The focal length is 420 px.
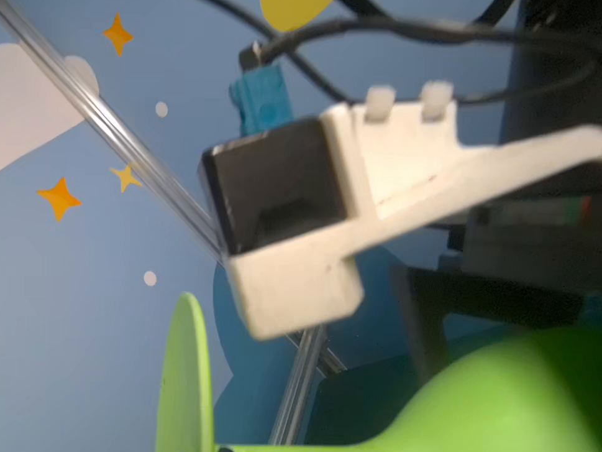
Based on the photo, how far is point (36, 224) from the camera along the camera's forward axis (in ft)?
1.781

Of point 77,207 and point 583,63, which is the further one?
point 77,207

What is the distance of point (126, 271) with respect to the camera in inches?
25.01

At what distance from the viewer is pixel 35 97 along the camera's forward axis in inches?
24.67

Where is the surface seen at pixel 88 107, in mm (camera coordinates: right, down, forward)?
(-386, -200, 694)

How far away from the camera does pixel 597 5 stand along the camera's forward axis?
0.422 ft

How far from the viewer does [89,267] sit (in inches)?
23.06

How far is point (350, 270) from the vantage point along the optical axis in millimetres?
101

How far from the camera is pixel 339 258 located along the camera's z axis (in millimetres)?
96

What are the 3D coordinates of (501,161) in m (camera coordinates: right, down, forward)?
(0.043, -0.013, 0.111)

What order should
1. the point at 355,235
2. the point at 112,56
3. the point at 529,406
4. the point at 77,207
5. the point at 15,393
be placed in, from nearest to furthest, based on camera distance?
1. the point at 355,235
2. the point at 529,406
3. the point at 15,393
4. the point at 77,207
5. the point at 112,56

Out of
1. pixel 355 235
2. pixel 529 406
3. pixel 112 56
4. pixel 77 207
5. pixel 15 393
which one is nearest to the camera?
pixel 355 235

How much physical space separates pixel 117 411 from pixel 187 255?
0.291 m

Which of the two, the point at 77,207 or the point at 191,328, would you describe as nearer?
the point at 191,328

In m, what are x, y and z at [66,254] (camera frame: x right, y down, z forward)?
(-0.352, 0.042, 0.562)

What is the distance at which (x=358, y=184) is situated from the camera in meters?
0.090

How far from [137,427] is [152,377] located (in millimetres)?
70

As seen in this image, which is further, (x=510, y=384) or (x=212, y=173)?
(x=510, y=384)

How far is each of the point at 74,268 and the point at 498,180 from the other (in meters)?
0.598

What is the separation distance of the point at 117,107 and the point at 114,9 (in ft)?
0.511

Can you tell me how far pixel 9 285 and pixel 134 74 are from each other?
0.384 meters

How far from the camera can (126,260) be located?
0.644m

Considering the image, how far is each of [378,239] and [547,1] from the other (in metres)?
0.092
